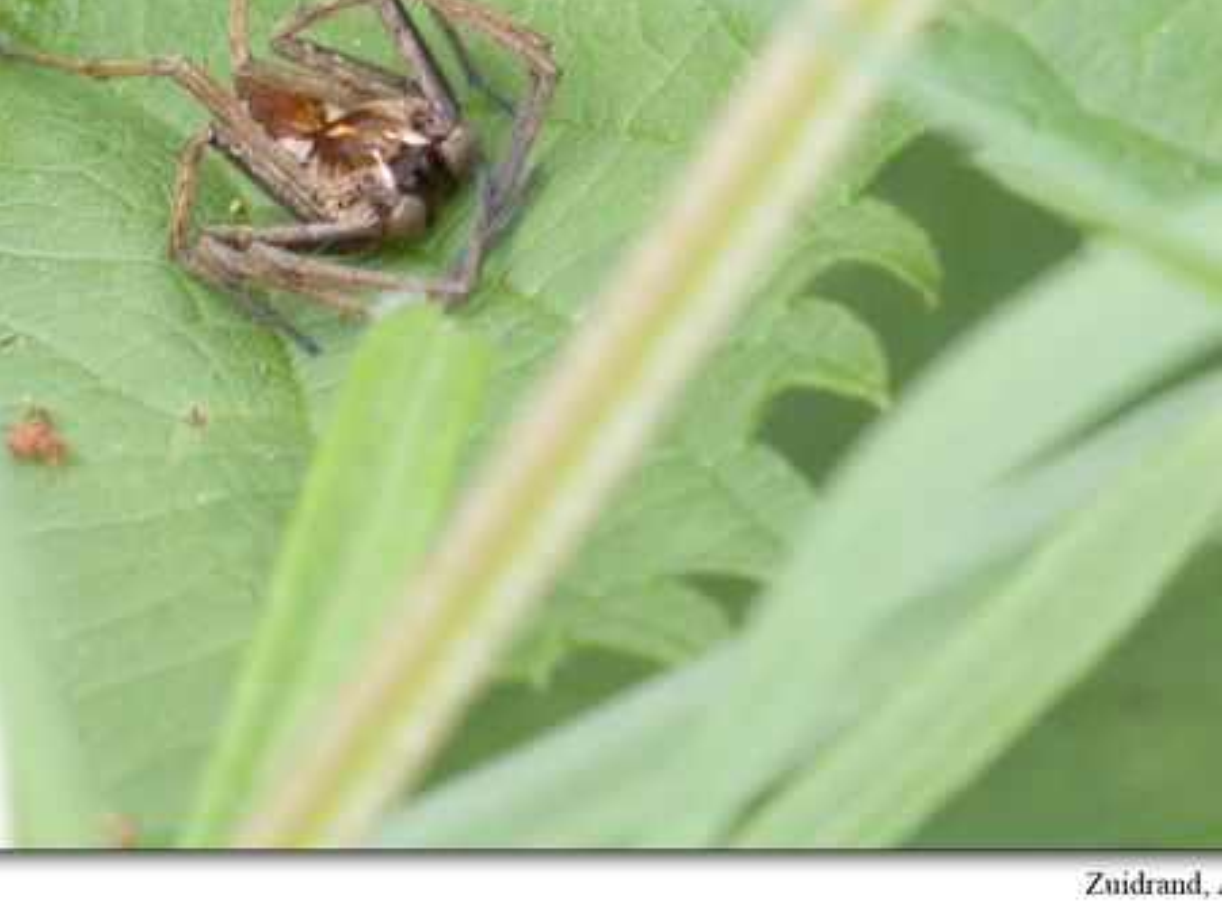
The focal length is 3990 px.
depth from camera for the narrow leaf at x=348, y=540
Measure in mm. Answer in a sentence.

I'd estimate 124 mm.

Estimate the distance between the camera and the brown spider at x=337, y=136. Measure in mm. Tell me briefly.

Depth: 184 mm.

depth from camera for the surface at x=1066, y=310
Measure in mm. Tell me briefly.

112 mm from the camera.

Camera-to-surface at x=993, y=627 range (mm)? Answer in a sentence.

The surface at x=993, y=627 sits about 117 mm away.

